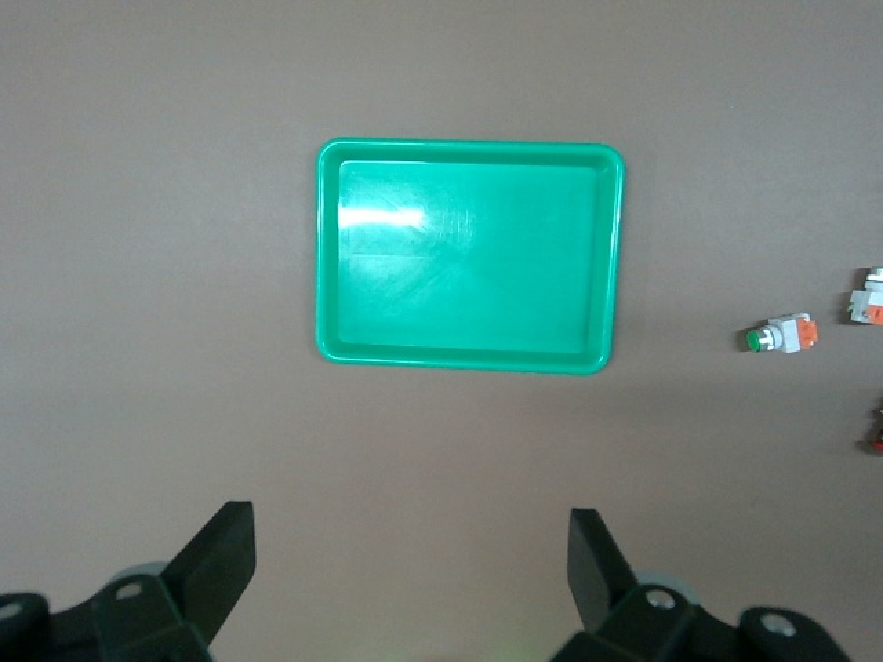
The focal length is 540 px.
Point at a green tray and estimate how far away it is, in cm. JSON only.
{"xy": [469, 255], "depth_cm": 61.8}
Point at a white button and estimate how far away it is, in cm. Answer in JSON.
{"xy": [782, 335], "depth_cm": 58.6}
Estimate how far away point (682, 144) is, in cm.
59.0
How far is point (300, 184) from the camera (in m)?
0.616
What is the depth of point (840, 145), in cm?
58.3
